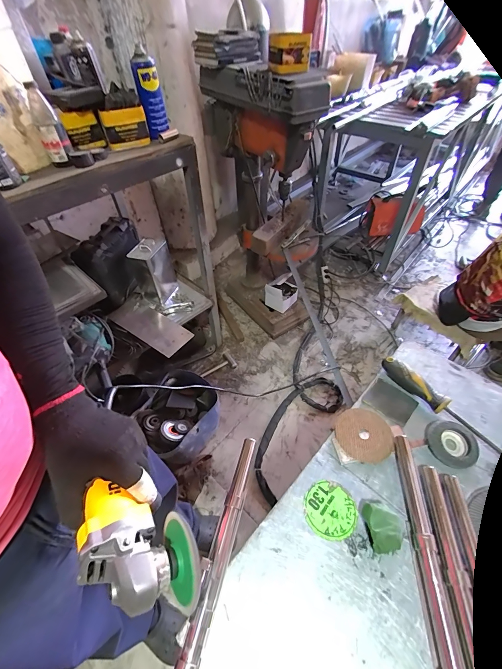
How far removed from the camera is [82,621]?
55.2 cm

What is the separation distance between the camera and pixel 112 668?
89.5 centimetres

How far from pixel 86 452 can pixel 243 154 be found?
1380 millimetres

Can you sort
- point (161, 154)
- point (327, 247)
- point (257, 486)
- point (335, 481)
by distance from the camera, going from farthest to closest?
1. point (327, 247)
2. point (257, 486)
3. point (161, 154)
4. point (335, 481)

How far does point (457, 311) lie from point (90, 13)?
2122 mm

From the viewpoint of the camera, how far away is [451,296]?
56.97 inches

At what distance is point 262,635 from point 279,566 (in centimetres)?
6.2

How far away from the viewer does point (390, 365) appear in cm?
51.0

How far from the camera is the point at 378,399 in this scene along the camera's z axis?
48.6cm

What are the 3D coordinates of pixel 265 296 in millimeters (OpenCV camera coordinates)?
(84, -225, 1750)

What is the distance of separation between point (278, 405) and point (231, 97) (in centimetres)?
134.1

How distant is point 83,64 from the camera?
95.3 centimetres

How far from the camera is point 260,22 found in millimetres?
1438

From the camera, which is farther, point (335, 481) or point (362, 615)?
point (335, 481)

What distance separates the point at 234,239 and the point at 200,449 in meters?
1.700

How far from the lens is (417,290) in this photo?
5.363 feet

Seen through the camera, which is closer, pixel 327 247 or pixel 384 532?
pixel 384 532

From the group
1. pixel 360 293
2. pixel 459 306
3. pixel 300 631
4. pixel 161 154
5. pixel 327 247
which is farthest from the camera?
pixel 327 247

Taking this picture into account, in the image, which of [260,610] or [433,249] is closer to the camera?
[260,610]

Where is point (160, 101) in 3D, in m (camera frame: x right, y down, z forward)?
(-0.259, -0.665, 0.852)

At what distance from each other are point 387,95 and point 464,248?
1.265 meters

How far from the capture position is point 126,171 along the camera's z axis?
32.80 inches

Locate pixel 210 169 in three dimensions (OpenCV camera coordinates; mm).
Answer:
(-276, -1118, 2026)
